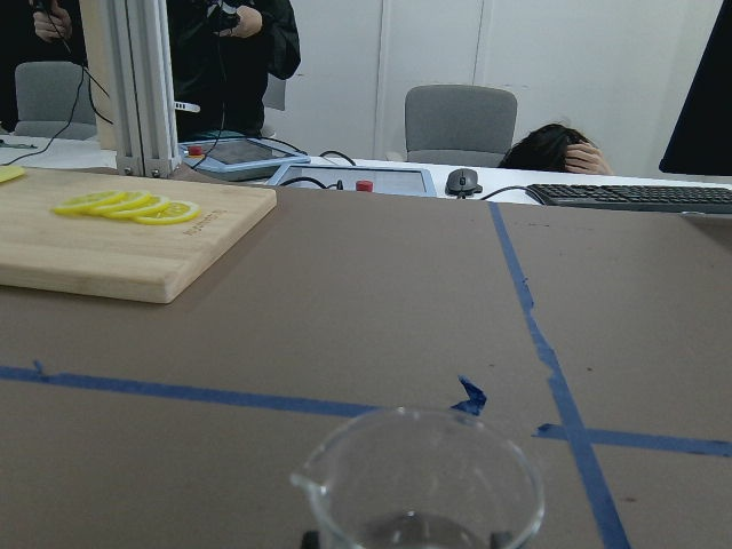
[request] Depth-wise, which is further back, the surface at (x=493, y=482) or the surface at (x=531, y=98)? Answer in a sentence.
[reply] As for the surface at (x=493, y=482) and the surface at (x=531, y=98), the farther away is the surface at (x=531, y=98).
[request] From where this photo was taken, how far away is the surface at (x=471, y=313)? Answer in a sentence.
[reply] The depth of the surface at (x=471, y=313) is 14.0 inches.
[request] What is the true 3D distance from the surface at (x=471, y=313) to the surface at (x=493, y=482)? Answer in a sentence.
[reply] The distance of the surface at (x=471, y=313) from the surface at (x=493, y=482) is about 6.0 inches.
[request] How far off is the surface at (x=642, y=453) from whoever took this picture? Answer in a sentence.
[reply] The picture puts the surface at (x=642, y=453) at a depth of 9.4 inches.
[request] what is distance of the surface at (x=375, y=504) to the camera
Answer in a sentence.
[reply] The picture puts the surface at (x=375, y=504) at a depth of 8.0 inches.
